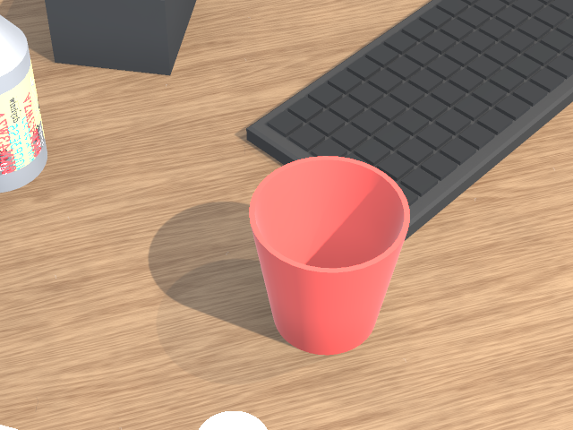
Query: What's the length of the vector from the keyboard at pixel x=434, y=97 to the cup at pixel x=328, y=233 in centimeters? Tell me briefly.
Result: About 15.8 cm apart.
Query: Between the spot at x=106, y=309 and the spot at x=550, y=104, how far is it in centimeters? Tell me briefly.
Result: Somewhere around 31.8 cm.
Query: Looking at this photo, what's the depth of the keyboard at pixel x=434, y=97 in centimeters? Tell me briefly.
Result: Somewhere near 81.5 cm.
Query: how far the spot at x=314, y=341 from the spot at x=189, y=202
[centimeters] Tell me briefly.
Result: Straight line: 14.1 cm.
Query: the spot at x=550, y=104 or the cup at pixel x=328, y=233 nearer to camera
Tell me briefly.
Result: The cup at pixel x=328, y=233 is closest.
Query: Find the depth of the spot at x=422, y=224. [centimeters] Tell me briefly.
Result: It's about 75.2 cm away.
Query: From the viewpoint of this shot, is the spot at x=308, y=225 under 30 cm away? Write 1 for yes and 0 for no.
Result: 0
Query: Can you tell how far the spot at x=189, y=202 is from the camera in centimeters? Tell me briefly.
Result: The depth is 76.9 cm.
